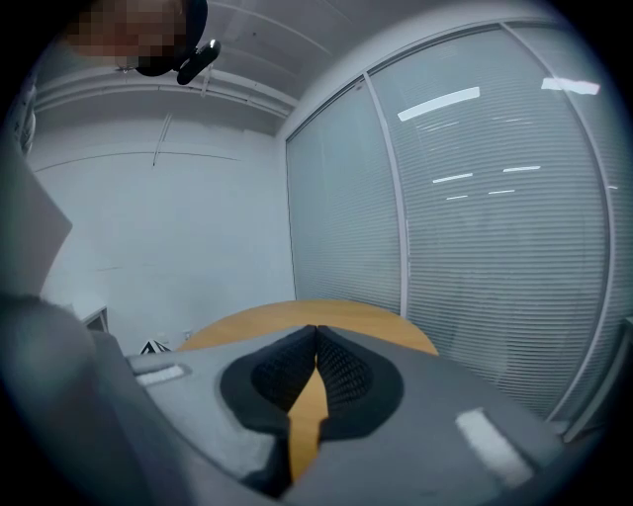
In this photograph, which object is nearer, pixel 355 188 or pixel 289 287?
pixel 355 188

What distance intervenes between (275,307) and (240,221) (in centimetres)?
105.5

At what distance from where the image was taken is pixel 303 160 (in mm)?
1329

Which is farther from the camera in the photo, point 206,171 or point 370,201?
point 206,171

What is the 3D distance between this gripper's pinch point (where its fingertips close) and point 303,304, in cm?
88.5

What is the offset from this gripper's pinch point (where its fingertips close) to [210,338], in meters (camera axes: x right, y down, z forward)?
(-0.454, 0.313, 0.408)

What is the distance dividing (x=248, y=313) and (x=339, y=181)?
1.080 m

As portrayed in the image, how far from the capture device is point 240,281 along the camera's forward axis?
145.4cm

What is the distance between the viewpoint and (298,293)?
1531 millimetres

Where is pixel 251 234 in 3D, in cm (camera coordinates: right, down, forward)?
(-71.1, -21.4, 155.3)

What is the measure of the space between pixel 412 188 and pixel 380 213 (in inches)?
9.07

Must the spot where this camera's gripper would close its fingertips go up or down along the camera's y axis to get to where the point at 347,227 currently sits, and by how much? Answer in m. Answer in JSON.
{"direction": "up", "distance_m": 0.235}

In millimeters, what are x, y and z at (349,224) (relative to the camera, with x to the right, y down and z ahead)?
(226, -201, 993)

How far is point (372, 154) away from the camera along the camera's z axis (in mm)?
805

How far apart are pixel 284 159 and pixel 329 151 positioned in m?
0.745

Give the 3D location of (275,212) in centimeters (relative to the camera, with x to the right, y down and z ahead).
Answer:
(-50.0, -50.3, 174.5)

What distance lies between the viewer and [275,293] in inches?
66.48

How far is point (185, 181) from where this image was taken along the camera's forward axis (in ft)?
3.647

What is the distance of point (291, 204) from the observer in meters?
1.522

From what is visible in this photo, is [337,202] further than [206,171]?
No

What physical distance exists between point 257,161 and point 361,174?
1400mm

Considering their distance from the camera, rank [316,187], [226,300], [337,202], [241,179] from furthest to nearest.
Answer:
[241,179]
[226,300]
[316,187]
[337,202]

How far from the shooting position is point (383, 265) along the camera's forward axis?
830mm

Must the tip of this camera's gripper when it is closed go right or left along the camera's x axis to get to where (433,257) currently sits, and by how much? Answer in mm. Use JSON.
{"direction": "right", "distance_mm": 574}

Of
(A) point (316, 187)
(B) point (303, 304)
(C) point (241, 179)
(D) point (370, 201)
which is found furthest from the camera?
(C) point (241, 179)

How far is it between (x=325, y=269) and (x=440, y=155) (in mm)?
1051

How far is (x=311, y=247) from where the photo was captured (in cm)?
131.9
